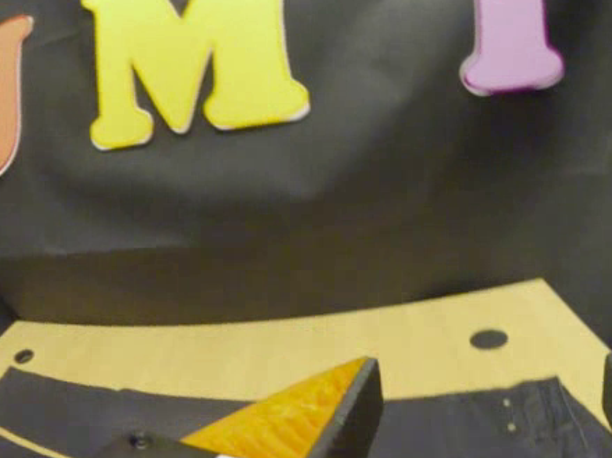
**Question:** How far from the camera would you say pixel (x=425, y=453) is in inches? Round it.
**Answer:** 15 inches

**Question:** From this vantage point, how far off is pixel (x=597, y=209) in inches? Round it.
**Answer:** 25 inches

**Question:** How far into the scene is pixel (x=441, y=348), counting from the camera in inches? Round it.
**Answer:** 22 inches

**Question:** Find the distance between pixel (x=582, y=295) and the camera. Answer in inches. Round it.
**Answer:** 26 inches

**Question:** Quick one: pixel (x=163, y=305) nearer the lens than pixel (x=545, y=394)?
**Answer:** nope

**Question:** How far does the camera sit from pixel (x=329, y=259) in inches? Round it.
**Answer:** 28 inches

